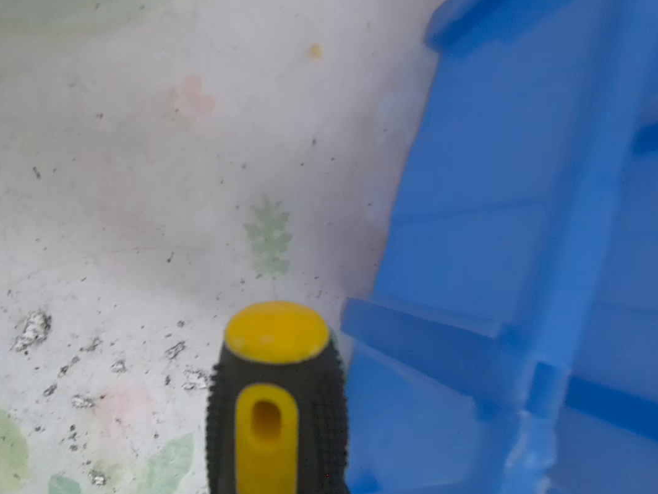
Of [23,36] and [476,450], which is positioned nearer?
[476,450]

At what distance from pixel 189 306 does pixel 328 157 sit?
91mm

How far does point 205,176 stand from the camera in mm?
182

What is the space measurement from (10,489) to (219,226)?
0.134m

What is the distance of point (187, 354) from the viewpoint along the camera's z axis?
0.178m

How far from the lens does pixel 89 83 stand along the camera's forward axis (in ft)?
0.545

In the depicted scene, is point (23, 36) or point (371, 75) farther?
point (371, 75)

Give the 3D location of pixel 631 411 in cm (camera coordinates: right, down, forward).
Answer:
(14.2, 7.4, 21.2)

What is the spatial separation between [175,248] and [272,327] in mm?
128

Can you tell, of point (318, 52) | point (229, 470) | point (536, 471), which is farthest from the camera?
point (318, 52)

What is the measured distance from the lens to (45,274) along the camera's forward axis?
0.521ft

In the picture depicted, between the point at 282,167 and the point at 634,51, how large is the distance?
0.126 metres

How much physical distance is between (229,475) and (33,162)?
155 mm

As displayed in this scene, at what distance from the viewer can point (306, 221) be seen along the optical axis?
0.197m

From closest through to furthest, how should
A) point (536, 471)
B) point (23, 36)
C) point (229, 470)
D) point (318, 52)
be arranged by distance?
point (229, 470)
point (536, 471)
point (23, 36)
point (318, 52)

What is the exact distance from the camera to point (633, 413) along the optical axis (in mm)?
210

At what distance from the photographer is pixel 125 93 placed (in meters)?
0.171

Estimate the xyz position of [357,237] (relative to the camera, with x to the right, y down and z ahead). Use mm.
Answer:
(12, -4, 205)

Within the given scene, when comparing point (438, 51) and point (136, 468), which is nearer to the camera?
point (136, 468)

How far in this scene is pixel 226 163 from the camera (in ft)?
0.607

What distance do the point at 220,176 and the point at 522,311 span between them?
0.431 feet

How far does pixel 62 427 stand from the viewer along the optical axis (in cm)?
16.0

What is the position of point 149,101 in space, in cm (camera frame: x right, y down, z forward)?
(-7.8, -5.8, 17.4)
